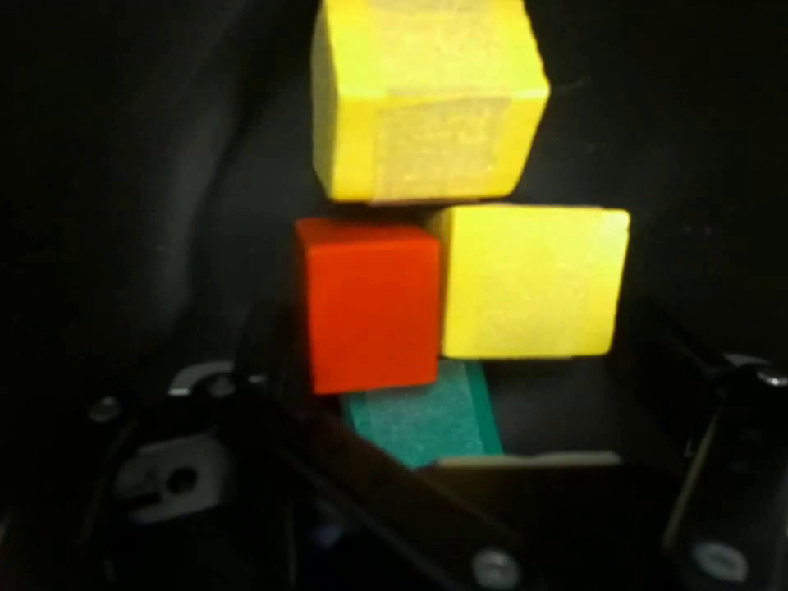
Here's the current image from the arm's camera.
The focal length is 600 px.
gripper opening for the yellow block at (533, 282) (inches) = 1.6
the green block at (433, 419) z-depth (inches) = 5.6
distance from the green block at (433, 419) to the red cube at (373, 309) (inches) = 1.3
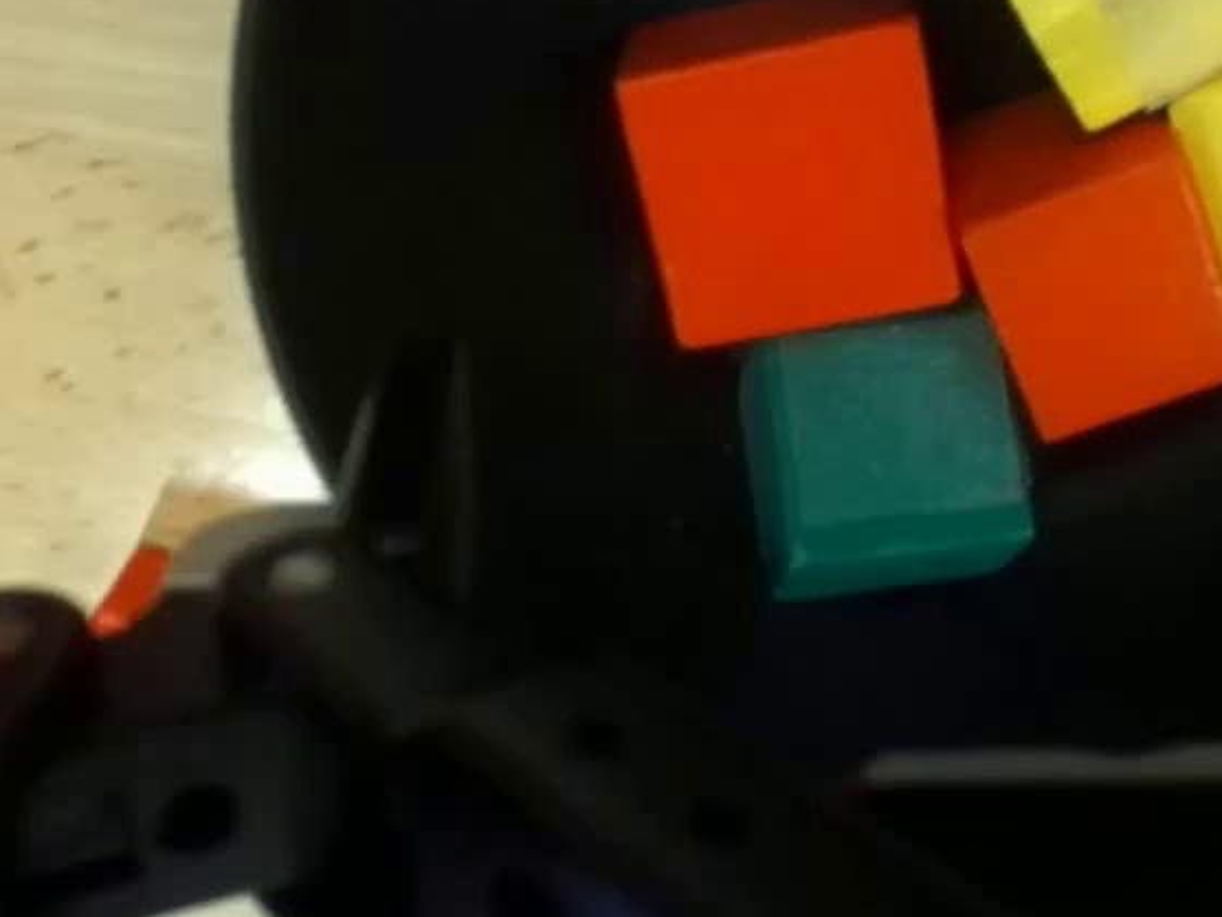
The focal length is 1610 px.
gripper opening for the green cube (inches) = 1.4
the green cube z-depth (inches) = 8.1
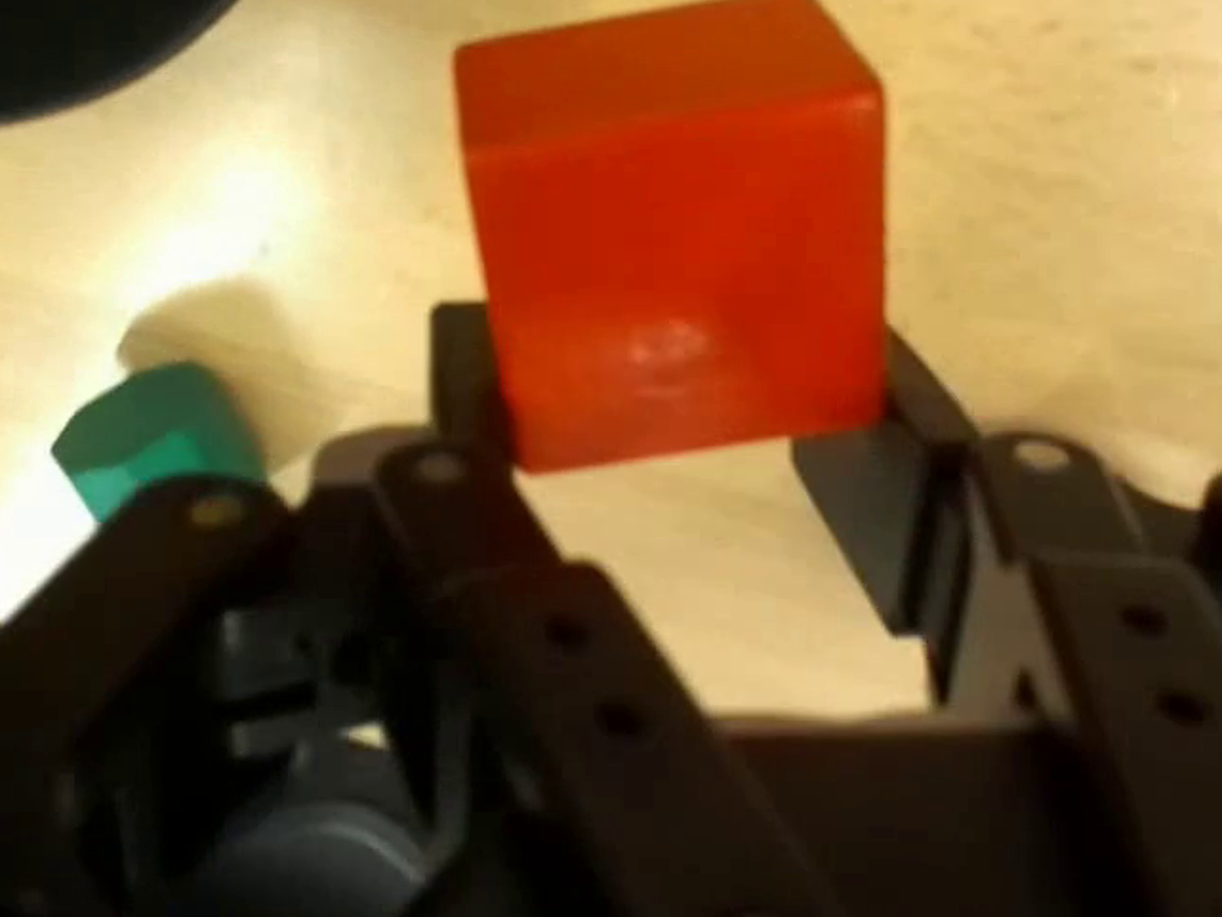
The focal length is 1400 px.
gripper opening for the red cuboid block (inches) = 1.5
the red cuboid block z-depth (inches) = 5.0
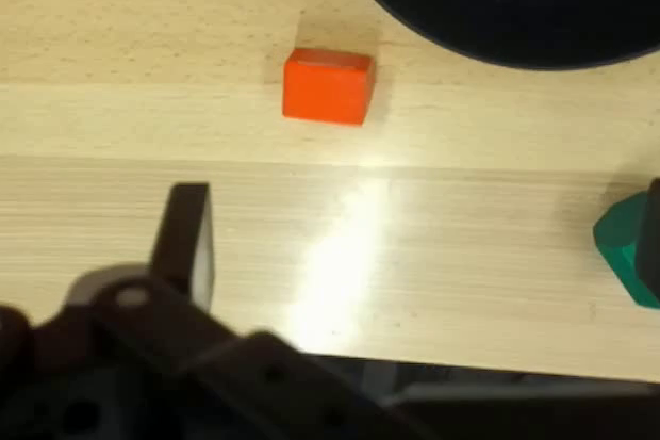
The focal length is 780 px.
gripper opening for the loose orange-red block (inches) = 1.6
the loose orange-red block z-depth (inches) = 13.7
